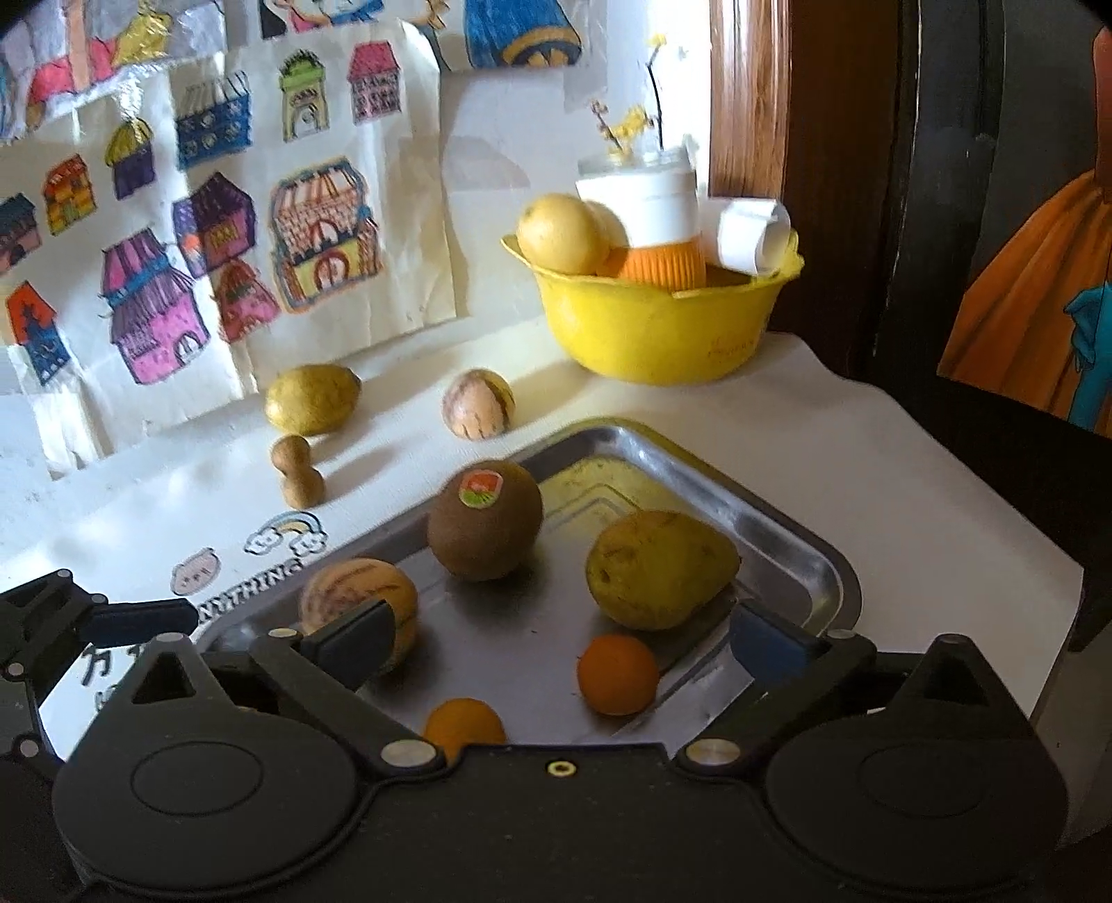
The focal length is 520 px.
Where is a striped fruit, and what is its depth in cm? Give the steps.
Location: (478, 414)
Edge pixels: (441, 413), (513, 396)
Span in pixels = sqrt((513 - 441)^2 + (413 - 396)^2) = 74 px
Physical span ≈ 4.7 cm
Distance from the camera = focal length * physical span / span in pixels = 520 * 4.7 / 74 = 33.0 cm
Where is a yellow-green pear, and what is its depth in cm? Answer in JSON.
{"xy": [657, 568], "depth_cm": 20.0}
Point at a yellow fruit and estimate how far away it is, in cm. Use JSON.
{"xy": [313, 398], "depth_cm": 32.7}
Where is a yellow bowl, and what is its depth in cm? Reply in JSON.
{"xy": [654, 327], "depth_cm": 30.7}
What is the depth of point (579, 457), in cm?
32.1
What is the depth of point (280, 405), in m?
0.32
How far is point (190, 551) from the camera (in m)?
0.28
